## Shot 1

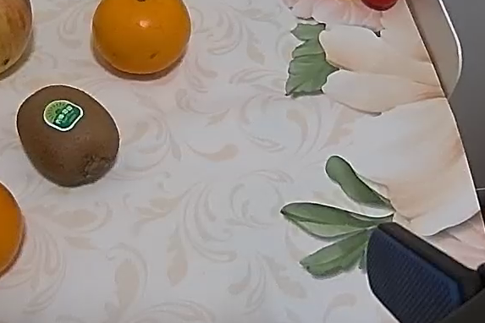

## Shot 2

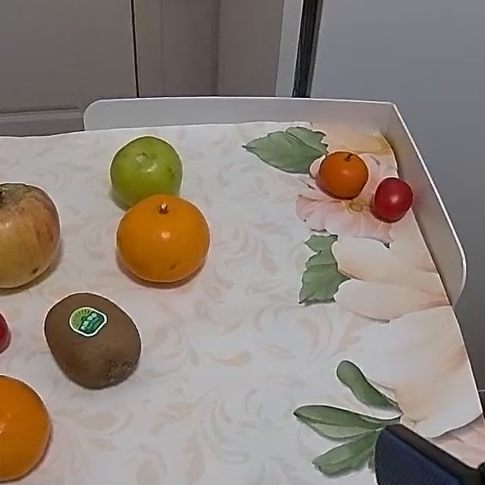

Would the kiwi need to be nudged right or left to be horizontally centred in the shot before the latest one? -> right
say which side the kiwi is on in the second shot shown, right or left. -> left
